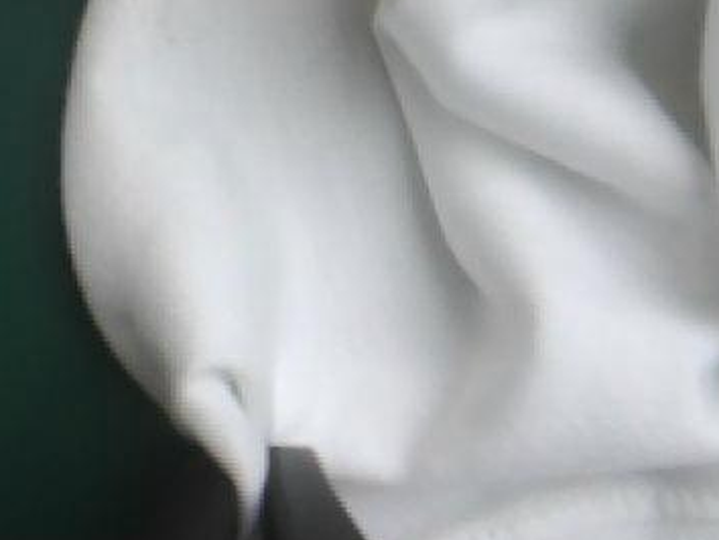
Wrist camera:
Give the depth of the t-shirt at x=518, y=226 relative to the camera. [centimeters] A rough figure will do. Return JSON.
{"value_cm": 12}

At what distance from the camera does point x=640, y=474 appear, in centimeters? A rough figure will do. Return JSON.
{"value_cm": 13}

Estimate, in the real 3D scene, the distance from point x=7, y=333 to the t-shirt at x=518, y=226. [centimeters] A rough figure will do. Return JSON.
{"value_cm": 7}

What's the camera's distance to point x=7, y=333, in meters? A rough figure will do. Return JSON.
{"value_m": 0.12}

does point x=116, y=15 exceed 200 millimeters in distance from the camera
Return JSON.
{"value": false}

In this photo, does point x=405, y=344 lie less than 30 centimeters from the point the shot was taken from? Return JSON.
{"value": true}

